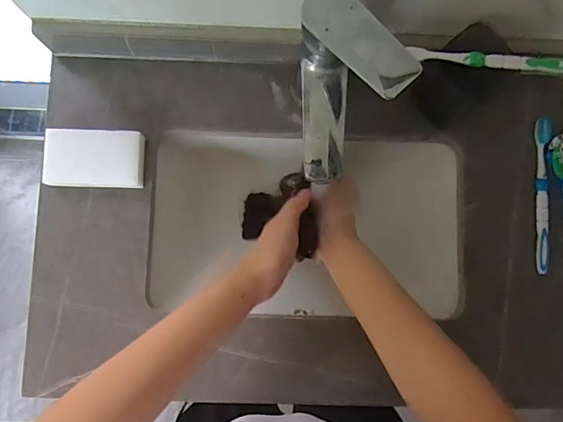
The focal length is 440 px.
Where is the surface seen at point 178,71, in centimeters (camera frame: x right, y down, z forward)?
(-11.9, -16.1, 50.7)

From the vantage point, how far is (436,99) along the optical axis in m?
0.519

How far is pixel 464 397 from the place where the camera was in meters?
0.328

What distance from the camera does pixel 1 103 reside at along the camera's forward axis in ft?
4.035

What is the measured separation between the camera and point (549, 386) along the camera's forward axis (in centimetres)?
47.9

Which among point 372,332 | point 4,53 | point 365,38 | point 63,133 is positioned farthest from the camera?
point 4,53

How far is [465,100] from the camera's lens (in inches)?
20.37

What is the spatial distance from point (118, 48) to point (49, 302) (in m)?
0.290

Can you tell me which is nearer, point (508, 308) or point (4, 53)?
point (508, 308)

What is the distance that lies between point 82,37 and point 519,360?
1.945 feet

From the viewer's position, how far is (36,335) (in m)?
0.477

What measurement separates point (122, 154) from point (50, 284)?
16.4 centimetres

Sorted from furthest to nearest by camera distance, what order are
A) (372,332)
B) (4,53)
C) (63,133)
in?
(4,53) → (63,133) → (372,332)

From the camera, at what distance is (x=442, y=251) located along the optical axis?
1.825 ft

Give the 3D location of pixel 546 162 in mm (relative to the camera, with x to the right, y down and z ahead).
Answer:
(305, -55, 505)

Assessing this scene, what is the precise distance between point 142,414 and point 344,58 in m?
0.297

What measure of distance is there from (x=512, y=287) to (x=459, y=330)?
0.076 m

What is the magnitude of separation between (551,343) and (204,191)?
1.479 feet

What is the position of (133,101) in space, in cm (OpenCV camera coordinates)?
(-17.0, -12.6, 50.3)

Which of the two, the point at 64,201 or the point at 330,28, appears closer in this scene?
the point at 330,28

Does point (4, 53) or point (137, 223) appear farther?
point (4, 53)

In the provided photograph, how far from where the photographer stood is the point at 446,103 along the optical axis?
51.6 centimetres

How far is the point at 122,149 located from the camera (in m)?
0.481
